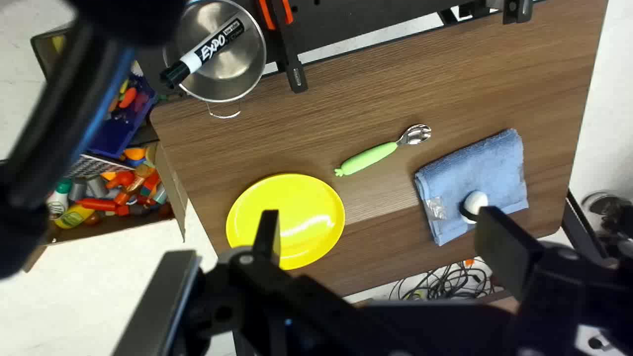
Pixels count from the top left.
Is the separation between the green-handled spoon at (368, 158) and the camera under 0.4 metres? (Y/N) N
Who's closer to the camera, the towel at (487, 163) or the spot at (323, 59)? the spot at (323, 59)
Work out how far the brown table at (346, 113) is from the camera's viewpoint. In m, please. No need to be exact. 0.51 metres
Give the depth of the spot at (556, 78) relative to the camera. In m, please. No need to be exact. 0.55 metres
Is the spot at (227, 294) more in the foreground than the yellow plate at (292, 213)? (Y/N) Y
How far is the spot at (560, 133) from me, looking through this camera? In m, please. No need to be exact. 0.60 metres
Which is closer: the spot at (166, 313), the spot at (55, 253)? the spot at (166, 313)
